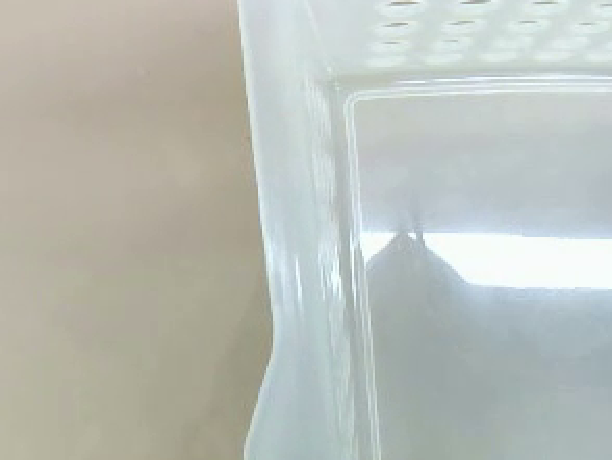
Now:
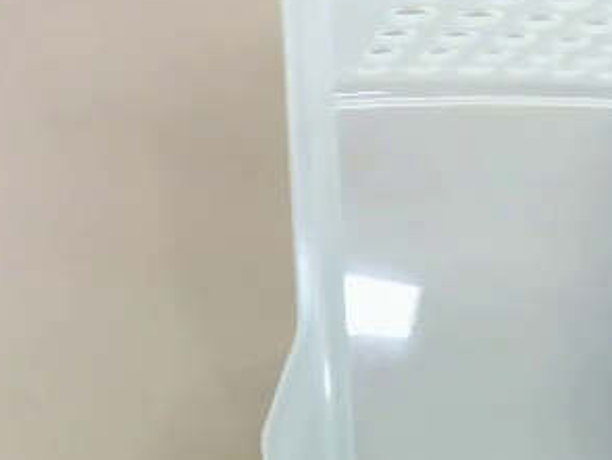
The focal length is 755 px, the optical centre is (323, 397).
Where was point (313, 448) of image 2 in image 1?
moved
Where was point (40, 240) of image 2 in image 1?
out of view
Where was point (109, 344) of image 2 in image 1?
out of view
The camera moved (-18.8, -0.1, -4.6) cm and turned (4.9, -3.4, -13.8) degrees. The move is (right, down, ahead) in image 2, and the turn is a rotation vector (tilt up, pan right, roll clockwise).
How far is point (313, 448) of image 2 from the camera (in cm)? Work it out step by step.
Match in image 1: it moved, so can't triangulate
Depth ~ 11.8 cm
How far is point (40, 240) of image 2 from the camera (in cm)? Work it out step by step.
Match in image 1: out of view, so can't triangulate
Depth ~ 26.7 cm
